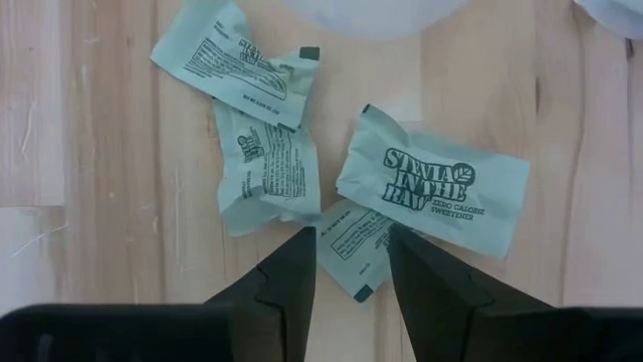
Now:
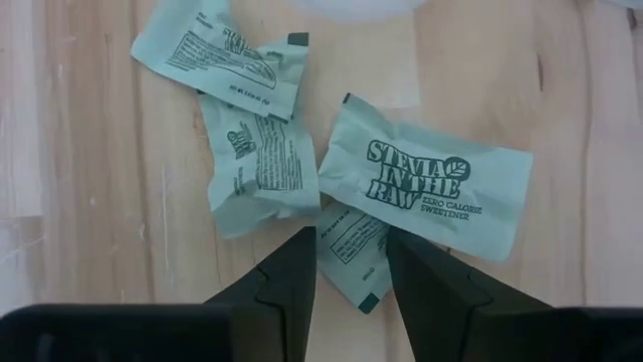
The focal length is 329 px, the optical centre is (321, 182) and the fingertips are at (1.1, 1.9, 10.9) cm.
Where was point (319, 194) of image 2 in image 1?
[320, 201]
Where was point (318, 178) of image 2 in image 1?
[322, 185]
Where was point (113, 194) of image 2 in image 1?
[130, 189]
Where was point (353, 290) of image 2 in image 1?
[349, 282]
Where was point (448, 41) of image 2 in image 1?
[452, 60]
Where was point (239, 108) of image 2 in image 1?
[250, 116]
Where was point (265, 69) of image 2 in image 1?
[277, 81]
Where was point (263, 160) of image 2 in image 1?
[270, 166]
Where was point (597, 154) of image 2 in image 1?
[586, 168]
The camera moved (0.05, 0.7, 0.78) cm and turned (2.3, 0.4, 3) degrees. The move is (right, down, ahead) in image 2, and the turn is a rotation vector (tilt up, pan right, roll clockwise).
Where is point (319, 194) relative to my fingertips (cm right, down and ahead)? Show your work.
In image 1: (320, 201)
Lens distortion: small
Without the rotation = (320, 201) rotated by (-2.3, -0.4, -3) degrees = (319, 214)
Shift in y = 214 - 194 = 20 px
Pixels from centre = 214 - 182 = 32 px
Depth = (focal length * move down - pixels from centre * move ahead) / shift = (329 * 0.7 - 32 * 0.78) / 20 = (230.3 - 24.96) / 20 = 205.34 / 20 = 10.3 cm
Right of the camera = (x - centre x) * depth / focal length = (319 - 321) * 10.3 / 329 = -0.1 cm
Down from the camera = (y - centre y) * depth / focal length = (194 - 182) * 10.3 / 329 = 0.4 cm
Offset = (right, down, depth) - fingertips = (-0.1, 0.4, 10.3) - (1.1, 1.9, 10.9) = (-1.2, -1.5, -0.6) cm
If I closed now, would that point be between the fingertips? maybe
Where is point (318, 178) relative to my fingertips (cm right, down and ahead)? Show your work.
In image 1: (322, 185)
Lens distortion: small
Without the rotation = (322, 185) rotated by (-2.3, -0.4, -3) degrees = (320, 198)
Shift in y = 198 - 178 = 20 px
Pixels from centre = 198 - 182 = 16 px
Depth = (focal length * move down - pixels from centre * move ahead) / shift = (329 * 0.7 - 16 * 0.78) / 20 = (230.3 - 12.48) / 20 = 217.82 / 20 = 10.9 cm
Right of the camera = (x - centre x) * depth / focal length = (318 - 321) * 10.9 / 329 = -0.1 cm
Down from the camera = (y - centre y) * depth / focal length = (178 - 182) * 10.9 / 329 = -0.1 cm
Offset = (right, down, depth) - fingertips = (-0.1, -0.1, 10.9) - (1.1, 1.9, 10.9) = (-1.2, -2.0, 0.0) cm
If I closed now, would that point be between the fingertips? no
